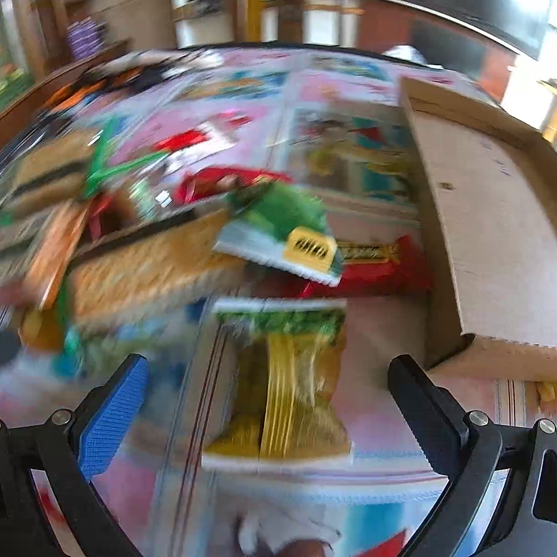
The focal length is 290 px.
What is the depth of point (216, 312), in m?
0.110
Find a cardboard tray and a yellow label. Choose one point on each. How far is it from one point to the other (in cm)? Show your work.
Cardboard tray: pixel (506, 231), depth ≈ 15.0 cm
Yellow label: pixel (312, 251), depth ≈ 11.1 cm
Offset in the image plane ≈ 15.4 cm
Depth offset = 15.0 − 11.1 = 3.9 cm
Distance = √(offset in the image plane² + depth offset²) = √(15.4² + 3.9²) = 15.9 cm
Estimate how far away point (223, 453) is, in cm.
7.8
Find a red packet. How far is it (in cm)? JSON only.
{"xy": [380, 264], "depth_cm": 12.2}
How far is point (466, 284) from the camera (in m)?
0.130
